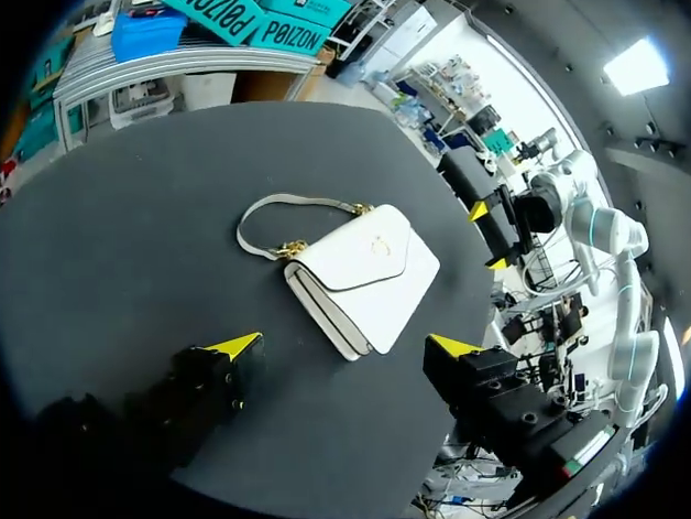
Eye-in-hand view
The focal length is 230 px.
Does the bag @ x=362, y=278 appear deeper in the image than the spot at x=503, y=336? no
In terms of depth, which comes first from the camera: the spot at x=175, y=171 or the spot at x=489, y=332? spot at x=175, y=171
which of the spot at x=295, y=202 and the spot at x=162, y=323 does the camera see from farther away spot at x=295, y=202
